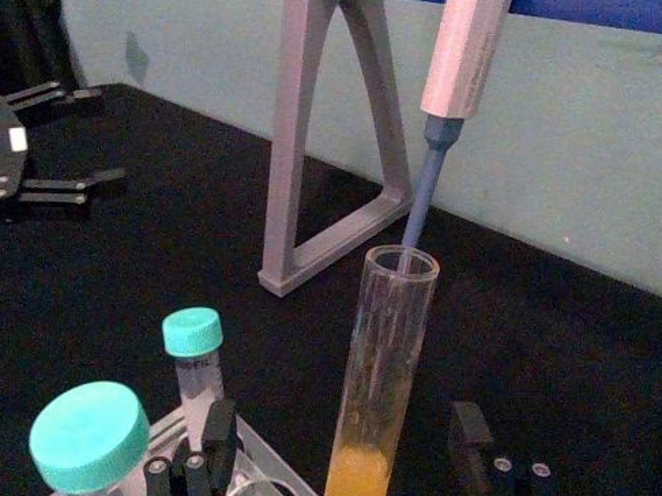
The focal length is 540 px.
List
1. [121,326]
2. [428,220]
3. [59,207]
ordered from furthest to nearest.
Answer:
[428,220] → [121,326] → [59,207]

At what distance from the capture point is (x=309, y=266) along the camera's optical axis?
1.333 feet

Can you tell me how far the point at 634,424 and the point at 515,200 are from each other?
0.19m

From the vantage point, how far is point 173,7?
0.63m

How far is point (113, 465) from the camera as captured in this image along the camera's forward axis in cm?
15.9

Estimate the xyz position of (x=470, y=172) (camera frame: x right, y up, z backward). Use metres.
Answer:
(0.115, 0.063, -0.446)

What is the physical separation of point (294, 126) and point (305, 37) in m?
0.05

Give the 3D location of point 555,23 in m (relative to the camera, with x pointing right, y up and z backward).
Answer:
(0.145, 0.145, -0.347)

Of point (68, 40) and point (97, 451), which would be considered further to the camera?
point (68, 40)

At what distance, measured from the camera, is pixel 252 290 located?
404mm

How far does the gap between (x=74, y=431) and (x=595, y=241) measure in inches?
14.46

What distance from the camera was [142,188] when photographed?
53.5cm

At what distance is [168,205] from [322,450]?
11.98 inches

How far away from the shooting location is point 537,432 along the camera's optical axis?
296 mm

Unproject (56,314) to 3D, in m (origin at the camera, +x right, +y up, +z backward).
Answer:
(-0.202, -0.049, -0.389)

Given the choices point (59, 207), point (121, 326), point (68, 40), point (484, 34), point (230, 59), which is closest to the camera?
point (484, 34)

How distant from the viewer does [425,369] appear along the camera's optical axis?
1.098 feet

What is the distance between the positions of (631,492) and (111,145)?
0.59 meters

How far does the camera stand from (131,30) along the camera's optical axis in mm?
720

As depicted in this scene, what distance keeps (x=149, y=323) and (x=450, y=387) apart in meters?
0.21

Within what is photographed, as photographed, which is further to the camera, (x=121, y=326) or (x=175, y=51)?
(x=175, y=51)

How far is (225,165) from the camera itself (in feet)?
1.86

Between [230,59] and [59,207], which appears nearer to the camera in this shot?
[59,207]
